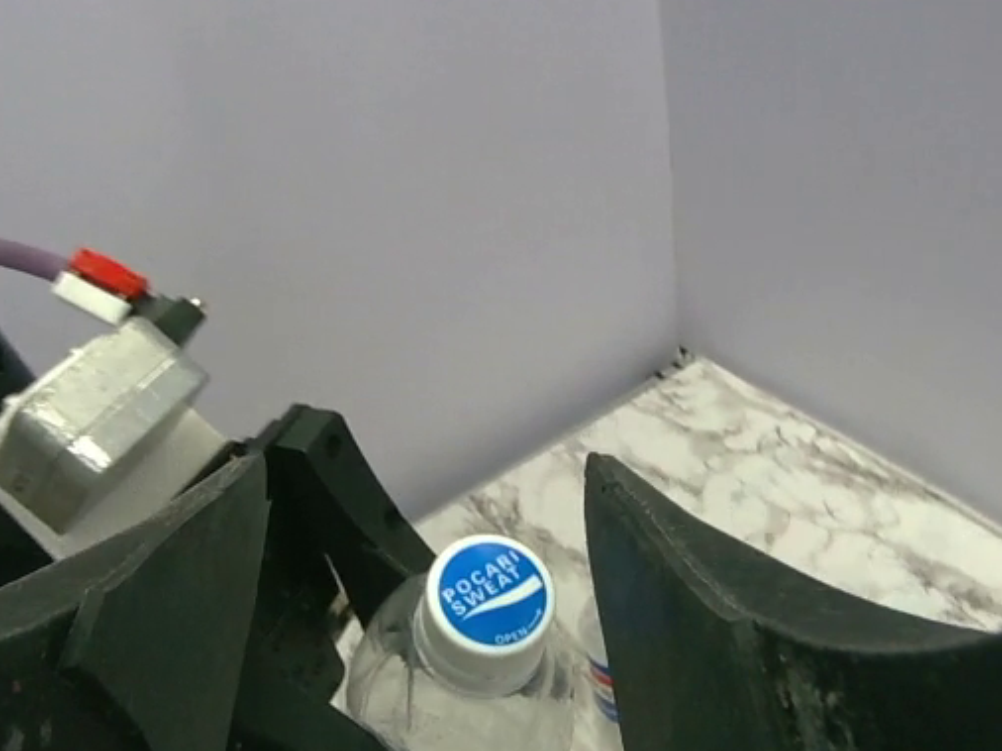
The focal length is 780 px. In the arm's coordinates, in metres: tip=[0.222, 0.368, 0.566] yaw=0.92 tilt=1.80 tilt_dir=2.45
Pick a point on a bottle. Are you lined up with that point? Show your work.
Bottle: at (462, 668)
Going straight down, the gripper lands at: (459, 598)
Error right in the picture ≈ -0.002 m
Error up in the picture ≈ -0.009 m
Picture right, in the arm's axes = (cos(yaw), sin(yaw)) = (cos(0.92), sin(0.92)) = (0.606, 0.796)
Picture up, in the arm's axes = (-sin(yaw), cos(yaw)) = (-0.796, 0.606)
Move = error right · picture right + error up · picture up = -0.002 · (0.606, 0.796) + (-0.009) · (-0.796, 0.606) = (0.006, -0.007) m
New position = tip + move = (0.222, 0.368) + (0.006, -0.007) = (0.228, 0.361) m
Length of the move = √(0.006² + (-0.007)²) = 0.009 m
Lined up (within 0.02 m)? 0.009 < 0.02, so yes
